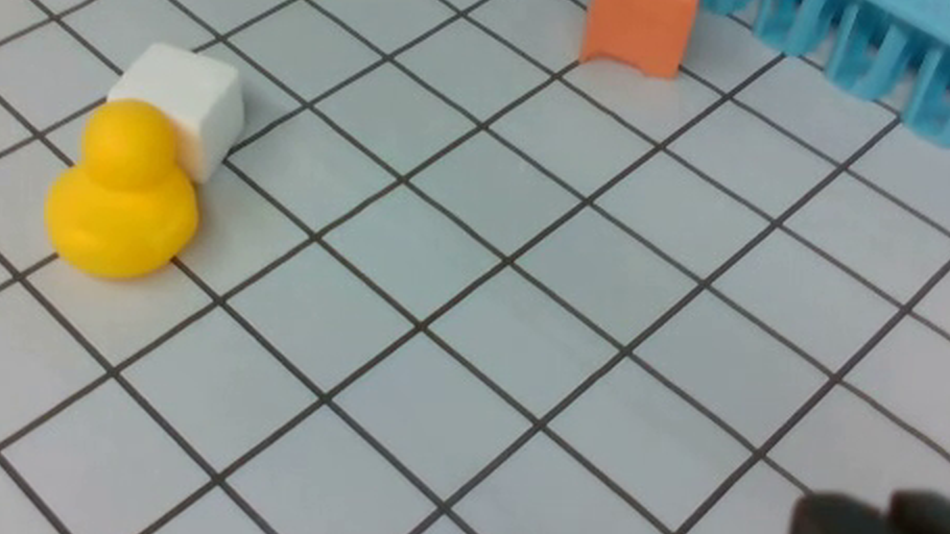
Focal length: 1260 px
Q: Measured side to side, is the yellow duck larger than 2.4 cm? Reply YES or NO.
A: YES.
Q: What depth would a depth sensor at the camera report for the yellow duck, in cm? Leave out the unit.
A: 38.5
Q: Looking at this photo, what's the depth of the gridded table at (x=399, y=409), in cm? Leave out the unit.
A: 36.1
